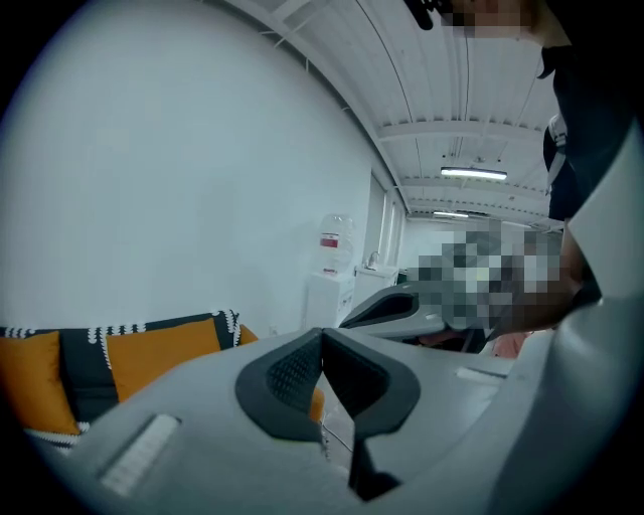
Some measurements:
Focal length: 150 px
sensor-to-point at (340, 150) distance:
1.50 m
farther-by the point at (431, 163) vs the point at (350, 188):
0.74 m
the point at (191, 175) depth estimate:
0.55 m
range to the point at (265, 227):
0.95 m
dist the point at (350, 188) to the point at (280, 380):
1.91 m
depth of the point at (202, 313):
0.67 m
